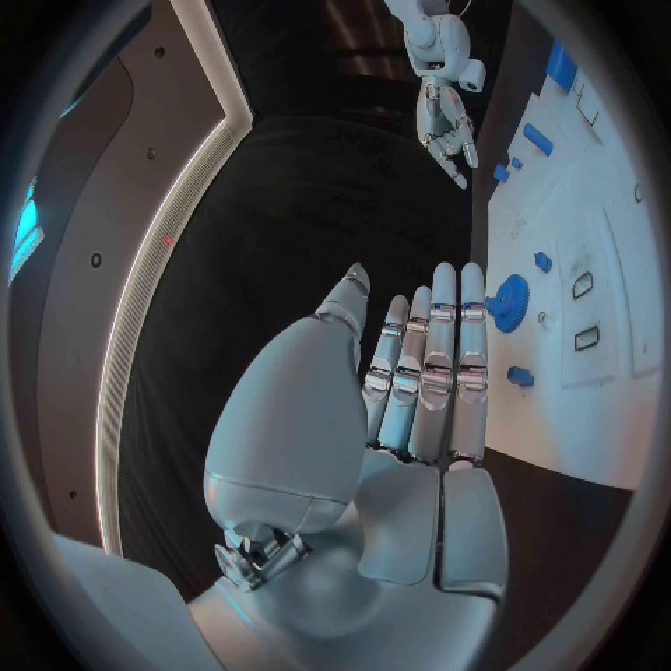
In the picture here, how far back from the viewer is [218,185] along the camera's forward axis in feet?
2.640

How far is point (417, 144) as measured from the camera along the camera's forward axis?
26.13 inches

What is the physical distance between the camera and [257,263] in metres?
0.626

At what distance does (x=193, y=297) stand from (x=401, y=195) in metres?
0.883

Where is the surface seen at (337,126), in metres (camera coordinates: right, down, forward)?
(-0.010, -0.850, 0.752)

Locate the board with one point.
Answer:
(615,280)

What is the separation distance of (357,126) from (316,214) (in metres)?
0.520

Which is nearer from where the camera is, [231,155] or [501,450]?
[501,450]

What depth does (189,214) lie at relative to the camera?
0.801 metres

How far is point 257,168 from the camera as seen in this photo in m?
0.765

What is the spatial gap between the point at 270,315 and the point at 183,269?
56.4 cm

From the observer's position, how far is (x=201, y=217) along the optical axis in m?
0.762

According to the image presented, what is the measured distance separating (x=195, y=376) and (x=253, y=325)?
290 millimetres

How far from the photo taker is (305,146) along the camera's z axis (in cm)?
74.6

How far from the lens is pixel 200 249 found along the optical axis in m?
0.702

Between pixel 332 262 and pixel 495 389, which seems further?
pixel 332 262

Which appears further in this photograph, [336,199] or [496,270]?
[336,199]

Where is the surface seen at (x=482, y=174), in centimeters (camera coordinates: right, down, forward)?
(35.1, -31.6, 32.3)
